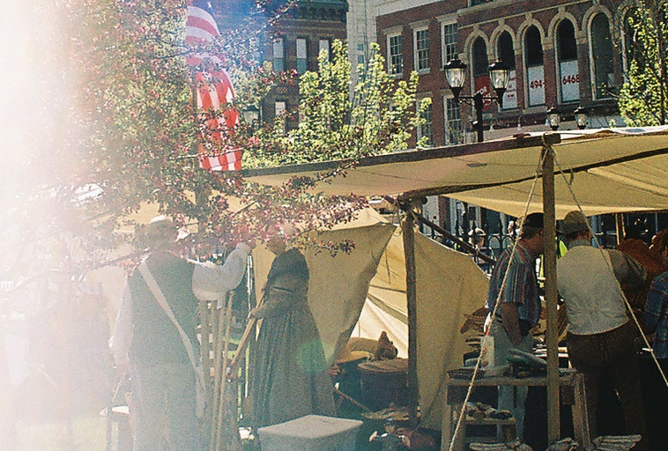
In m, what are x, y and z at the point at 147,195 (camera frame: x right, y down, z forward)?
(-1.06, -0.17, 6.18)

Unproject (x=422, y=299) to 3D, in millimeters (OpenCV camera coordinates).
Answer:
(883, 730, 11168)

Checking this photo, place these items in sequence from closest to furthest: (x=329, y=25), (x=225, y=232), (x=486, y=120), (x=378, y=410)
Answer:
(x=225, y=232), (x=378, y=410), (x=486, y=120), (x=329, y=25)

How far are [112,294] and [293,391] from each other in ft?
15.5

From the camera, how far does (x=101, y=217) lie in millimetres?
6510

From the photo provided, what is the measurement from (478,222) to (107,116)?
34.7 meters

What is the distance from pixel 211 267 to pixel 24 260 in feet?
6.12

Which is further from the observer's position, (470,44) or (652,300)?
(470,44)

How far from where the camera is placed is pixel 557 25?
132 feet

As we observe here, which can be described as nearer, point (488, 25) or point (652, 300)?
point (652, 300)

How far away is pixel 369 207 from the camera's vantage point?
11485 mm

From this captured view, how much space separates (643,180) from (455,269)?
245 cm

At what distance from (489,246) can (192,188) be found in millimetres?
13252

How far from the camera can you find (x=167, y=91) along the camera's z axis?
6239mm

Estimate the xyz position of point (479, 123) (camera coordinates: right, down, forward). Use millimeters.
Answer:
(2728, -1924, 20686)

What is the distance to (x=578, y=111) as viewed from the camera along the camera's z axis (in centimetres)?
3629

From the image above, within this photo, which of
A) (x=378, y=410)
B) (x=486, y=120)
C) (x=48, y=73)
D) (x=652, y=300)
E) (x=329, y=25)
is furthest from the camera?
(x=329, y=25)

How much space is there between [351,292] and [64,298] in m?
3.01

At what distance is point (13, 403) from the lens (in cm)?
624

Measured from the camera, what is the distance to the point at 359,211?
38.1ft

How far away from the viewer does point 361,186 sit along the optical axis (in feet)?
32.8

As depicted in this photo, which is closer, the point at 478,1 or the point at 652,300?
the point at 652,300

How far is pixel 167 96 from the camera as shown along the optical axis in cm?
622
